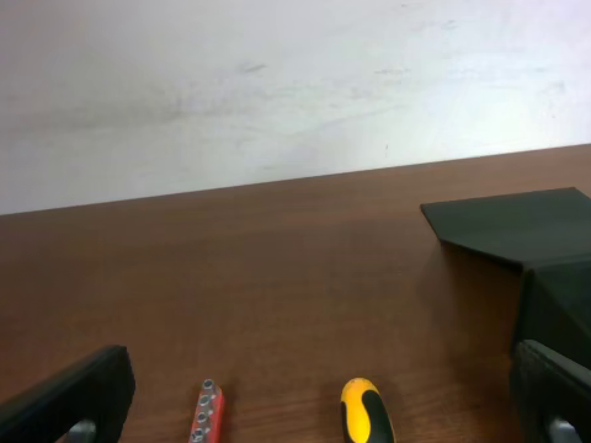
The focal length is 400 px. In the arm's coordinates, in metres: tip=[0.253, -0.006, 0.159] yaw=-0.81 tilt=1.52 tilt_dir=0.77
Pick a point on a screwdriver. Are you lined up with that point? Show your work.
Screwdriver: at (365, 411)
Spot straight below the gripper: below the image
Offset right in the image ≈ 0.013 m
Offset up in the image ≈ 0.087 m
Image right, in the arm's axes = (cos(yaw), sin(yaw)) = (cos(-0.81), sin(-0.81)) = (0.689, -0.724)
Image up, in the arm's axes = (-sin(yaw), cos(yaw)) = (0.724, 0.689)
Move = offset right × image right + offset up × image up = 0.013 × (0.689, -0.724) + 0.087 × (0.724, 0.689) = (0.072, 0.051) m
Target = tip + move = (0.253, -0.006) + (0.072, 0.051) = (0.325, 0.045) m
Length of the move = √(0.072² + 0.051²) = 0.088 m
Lined up (within 0.02 m)? 0.088 ≥ 0.02, so no
